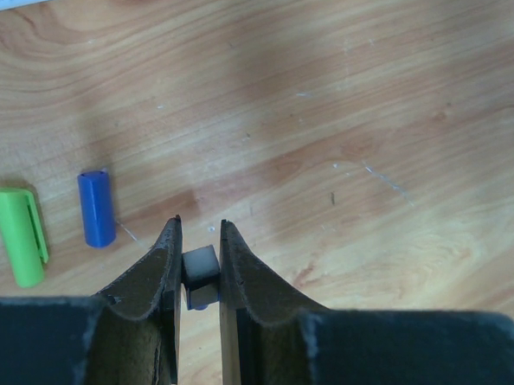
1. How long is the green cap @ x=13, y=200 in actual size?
~4.1 cm.
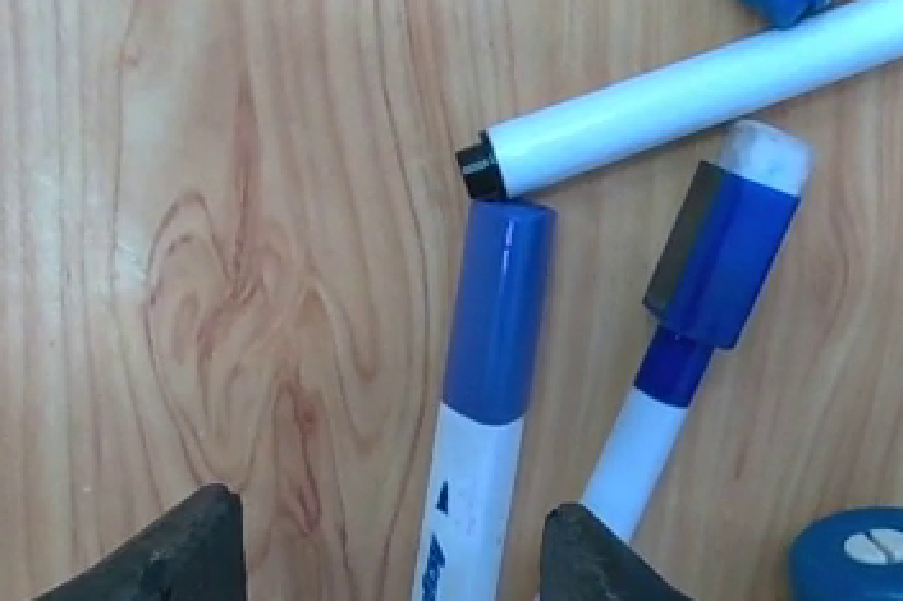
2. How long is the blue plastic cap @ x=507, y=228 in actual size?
~3.1 cm.
